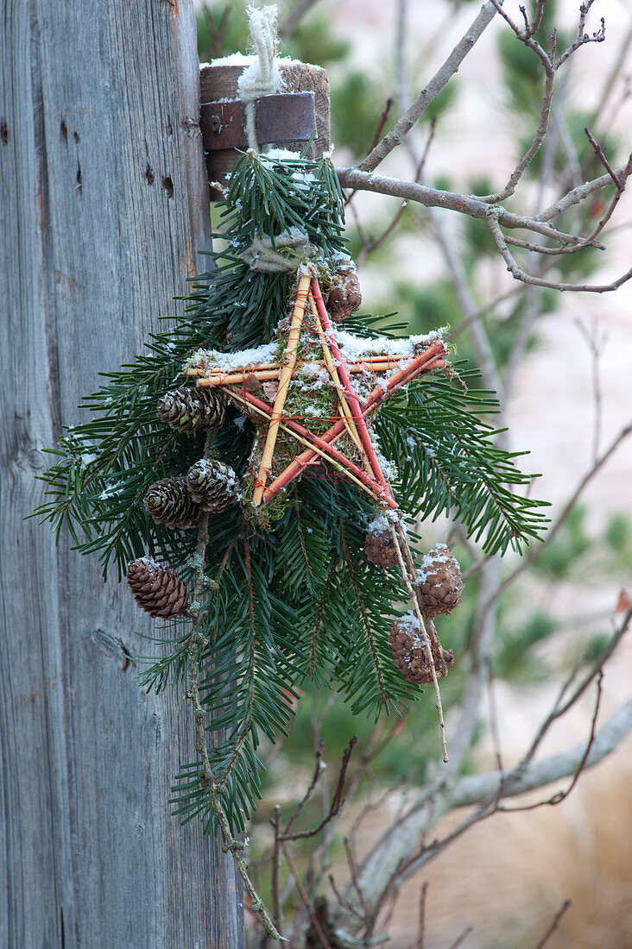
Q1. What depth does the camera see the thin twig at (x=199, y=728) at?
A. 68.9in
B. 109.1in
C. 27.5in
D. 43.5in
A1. C

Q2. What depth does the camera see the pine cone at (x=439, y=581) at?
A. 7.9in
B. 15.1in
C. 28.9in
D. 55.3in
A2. C

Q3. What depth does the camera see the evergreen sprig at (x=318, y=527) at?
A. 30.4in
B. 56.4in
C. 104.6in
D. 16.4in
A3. A

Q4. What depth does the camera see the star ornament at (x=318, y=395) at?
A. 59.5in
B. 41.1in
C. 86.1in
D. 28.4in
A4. D

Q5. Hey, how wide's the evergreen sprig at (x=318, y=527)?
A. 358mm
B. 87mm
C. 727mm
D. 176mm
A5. A

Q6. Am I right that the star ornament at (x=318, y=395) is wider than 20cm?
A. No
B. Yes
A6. A

